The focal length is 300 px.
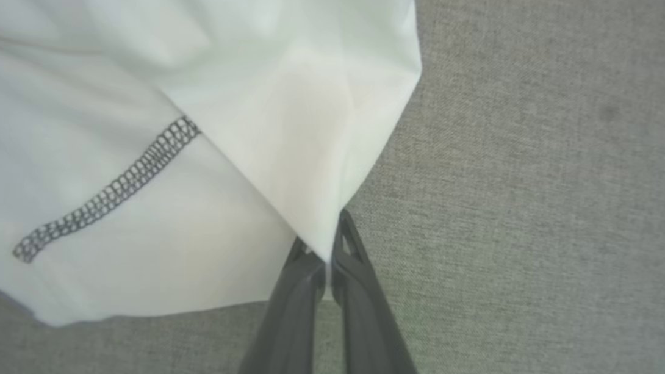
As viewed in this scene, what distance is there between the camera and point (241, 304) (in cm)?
10.5

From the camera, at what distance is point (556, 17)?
119 millimetres

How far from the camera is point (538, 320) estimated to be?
11.7cm

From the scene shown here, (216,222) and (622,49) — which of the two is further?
(622,49)

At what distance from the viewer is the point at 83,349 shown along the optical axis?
0.101 meters

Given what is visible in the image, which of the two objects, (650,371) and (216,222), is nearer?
(216,222)

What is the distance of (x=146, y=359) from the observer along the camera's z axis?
0.337 feet

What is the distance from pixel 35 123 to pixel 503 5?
0.173m

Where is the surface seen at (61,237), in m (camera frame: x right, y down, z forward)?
(-0.092, 0.017, 0.096)

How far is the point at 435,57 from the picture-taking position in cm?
11.2

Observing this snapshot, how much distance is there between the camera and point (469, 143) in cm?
11.3

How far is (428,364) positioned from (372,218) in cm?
5.9

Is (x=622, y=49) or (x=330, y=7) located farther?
(x=622, y=49)

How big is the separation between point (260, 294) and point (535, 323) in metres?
0.104

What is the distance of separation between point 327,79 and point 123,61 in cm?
6.8

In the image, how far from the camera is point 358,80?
4.07 inches

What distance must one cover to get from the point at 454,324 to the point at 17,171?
161 mm

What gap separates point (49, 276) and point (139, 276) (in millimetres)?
30

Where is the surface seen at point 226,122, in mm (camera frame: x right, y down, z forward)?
(-36, -21, 99)

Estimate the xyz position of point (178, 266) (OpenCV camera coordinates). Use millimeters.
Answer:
(-53, 27, 101)

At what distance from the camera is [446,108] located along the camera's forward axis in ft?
0.367
